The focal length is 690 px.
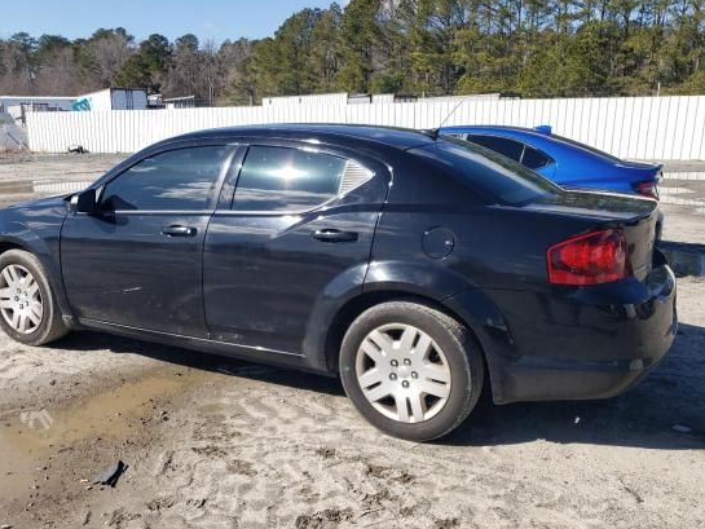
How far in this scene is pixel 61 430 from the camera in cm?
387

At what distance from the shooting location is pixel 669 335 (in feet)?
12.2

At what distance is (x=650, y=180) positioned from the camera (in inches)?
279

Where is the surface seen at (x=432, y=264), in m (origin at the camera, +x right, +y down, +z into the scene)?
(0.40, 0.00, 3.51)

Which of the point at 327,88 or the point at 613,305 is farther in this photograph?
the point at 327,88

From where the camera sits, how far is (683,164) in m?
22.3

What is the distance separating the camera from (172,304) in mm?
4304

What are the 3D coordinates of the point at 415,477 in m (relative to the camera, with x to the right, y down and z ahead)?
(0.30, 1.03, 3.34)

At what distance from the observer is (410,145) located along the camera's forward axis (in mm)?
4046

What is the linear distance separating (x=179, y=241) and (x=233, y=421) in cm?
114

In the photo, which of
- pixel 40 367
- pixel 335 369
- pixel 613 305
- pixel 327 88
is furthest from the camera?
pixel 327 88

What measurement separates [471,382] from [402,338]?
41 centimetres

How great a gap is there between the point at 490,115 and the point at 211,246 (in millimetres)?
23284

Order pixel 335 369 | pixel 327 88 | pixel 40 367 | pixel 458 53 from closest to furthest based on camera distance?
pixel 335 369 < pixel 40 367 < pixel 458 53 < pixel 327 88

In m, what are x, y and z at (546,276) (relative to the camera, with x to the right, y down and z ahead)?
(0.92, 0.06, 3.33)

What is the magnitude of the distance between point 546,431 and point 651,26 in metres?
45.8

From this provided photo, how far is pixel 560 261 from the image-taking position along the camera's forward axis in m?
3.33

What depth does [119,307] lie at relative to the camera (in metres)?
4.54

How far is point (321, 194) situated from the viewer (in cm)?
390

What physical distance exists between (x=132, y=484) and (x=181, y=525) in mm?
462

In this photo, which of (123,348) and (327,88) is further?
(327,88)

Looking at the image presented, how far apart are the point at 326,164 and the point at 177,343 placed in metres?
1.52

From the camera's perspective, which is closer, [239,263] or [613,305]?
[613,305]
